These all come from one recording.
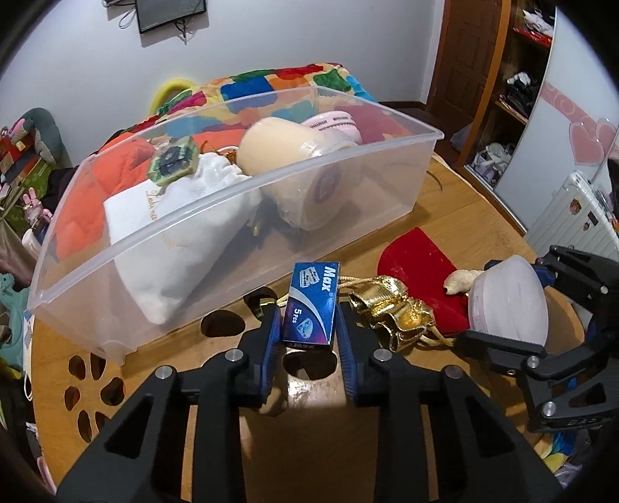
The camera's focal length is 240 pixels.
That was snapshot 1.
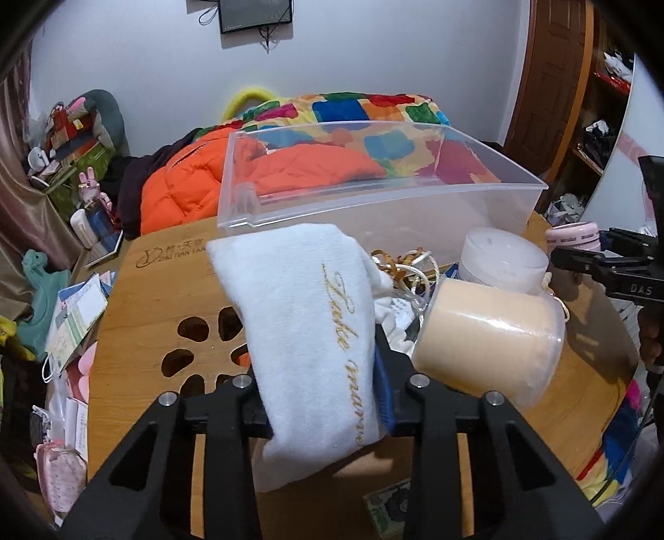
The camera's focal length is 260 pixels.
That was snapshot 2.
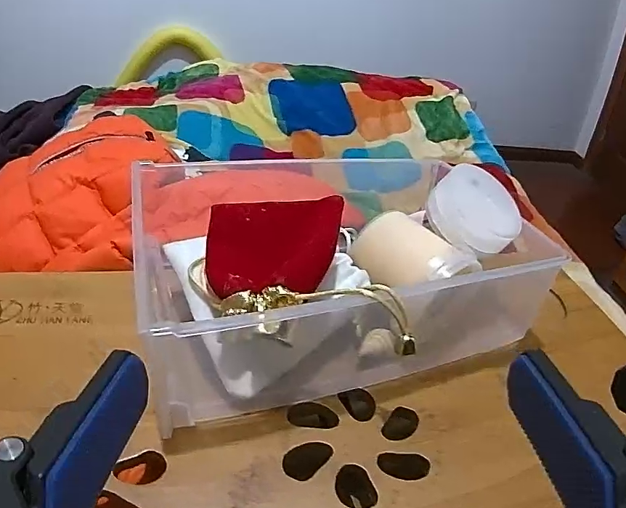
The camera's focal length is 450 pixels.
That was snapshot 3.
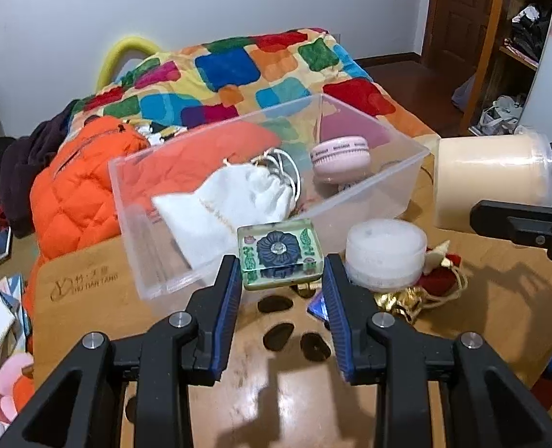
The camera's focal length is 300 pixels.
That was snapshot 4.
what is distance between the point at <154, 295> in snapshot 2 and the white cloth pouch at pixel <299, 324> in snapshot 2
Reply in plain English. Close to 16.1 cm.
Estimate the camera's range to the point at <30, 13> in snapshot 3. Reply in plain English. About 123.3 cm.
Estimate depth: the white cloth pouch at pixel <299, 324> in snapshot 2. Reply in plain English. Roughly 8.4 cm from the viewpoint.
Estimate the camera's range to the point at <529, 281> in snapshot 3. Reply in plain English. That's 24.8 cm.
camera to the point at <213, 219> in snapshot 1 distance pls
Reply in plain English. It's roughly 8.4 cm from the lens.
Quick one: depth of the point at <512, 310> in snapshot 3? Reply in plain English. 26.2 cm.
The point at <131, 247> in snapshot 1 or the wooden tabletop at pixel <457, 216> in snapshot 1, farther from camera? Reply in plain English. The wooden tabletop at pixel <457, 216> in snapshot 1, I'd say.
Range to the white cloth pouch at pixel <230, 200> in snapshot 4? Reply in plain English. About 22.8 cm from the camera.
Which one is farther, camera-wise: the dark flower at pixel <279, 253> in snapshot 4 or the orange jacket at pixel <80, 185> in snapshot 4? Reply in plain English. The farther one is the orange jacket.
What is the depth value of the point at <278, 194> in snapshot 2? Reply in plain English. Close to 26.0 cm.
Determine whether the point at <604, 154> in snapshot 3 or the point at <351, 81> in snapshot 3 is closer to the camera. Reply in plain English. Going with the point at <351, 81> in snapshot 3.
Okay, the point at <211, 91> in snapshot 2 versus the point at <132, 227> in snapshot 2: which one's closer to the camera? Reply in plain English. The point at <132, 227> in snapshot 2 is the nearer one.
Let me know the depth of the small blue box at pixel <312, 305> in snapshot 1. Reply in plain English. Close to 11.9 cm.
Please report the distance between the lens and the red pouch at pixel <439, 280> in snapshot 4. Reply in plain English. It's roughly 21.2 cm from the lens.
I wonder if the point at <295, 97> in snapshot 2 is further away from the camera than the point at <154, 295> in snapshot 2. yes
